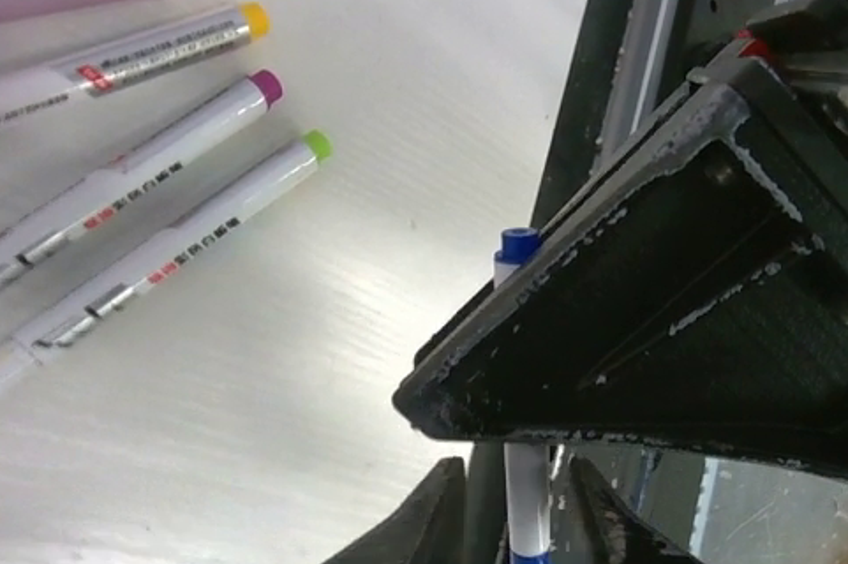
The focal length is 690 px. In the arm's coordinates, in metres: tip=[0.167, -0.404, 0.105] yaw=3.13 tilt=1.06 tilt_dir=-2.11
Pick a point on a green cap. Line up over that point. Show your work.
Green cap: pixel (314, 136)
Spot straight below the gripper: (512, 469)
Gap right in the image ≈ -0.005 m
Gap up in the image ≈ 0.092 m
Image right, in the arm's axes = (cos(yaw), sin(yaw)) = (cos(3.13), sin(3.13)) = (-1.000, 0.012)
Image up, in the arm's axes = (-sin(yaw), cos(yaw)) = (-0.012, -1.000)
Move = gap right * image right + gap up * image up = -0.005 * (-1.000, 0.012) + 0.092 * (-0.012, -1.000) = (0.004, -0.092) m
Goal = tip + move = (0.167, -0.404) + (0.004, -0.092) = (0.171, -0.496) m
Length of the move = sqrt(0.004^2 + (-0.092)^2) = 0.092 m
Lined up before the move (within 0.02 m)? 0.092 >= 0.02, so no
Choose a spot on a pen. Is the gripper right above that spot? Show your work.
Pen: pixel (138, 272)
Spot straight below the gripper: (512, 469)
Gap right in the image ≈ -0.054 m
Gap up in the image ≈ 0.047 m
Image right, in the arm's axes = (cos(yaw), sin(yaw)) = (cos(3.13), sin(3.13)) = (-1.000, 0.012)
Image up, in the arm's axes = (-sin(yaw), cos(yaw)) = (-0.012, -1.000)
Move = gap right * image right + gap up * image up = -0.054 * (-1.000, 0.012) + 0.047 * (-0.012, -1.000) = (0.053, -0.048) m
Goal = tip + move = (0.167, -0.404) + (0.053, -0.048) = (0.220, -0.452) m
Length of the move = sqrt(0.053^2 + (-0.048)^2) = 0.072 m
Lined up (within 0.02 m)? 0.072 >= 0.02, so no
